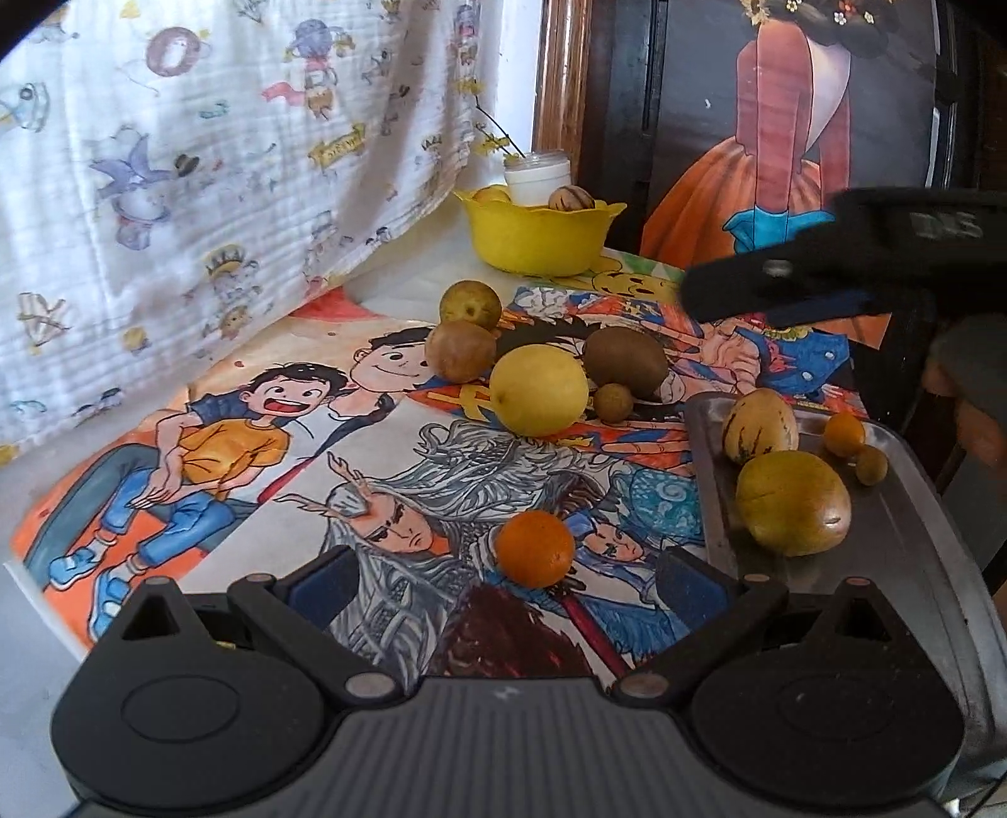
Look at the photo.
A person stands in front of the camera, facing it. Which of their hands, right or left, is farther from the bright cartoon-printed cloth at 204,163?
left
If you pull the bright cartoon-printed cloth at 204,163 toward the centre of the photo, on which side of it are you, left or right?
right
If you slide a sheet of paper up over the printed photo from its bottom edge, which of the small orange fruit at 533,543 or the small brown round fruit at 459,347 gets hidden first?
the small orange fruit
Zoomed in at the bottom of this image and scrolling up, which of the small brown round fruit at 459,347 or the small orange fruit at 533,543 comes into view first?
the small orange fruit
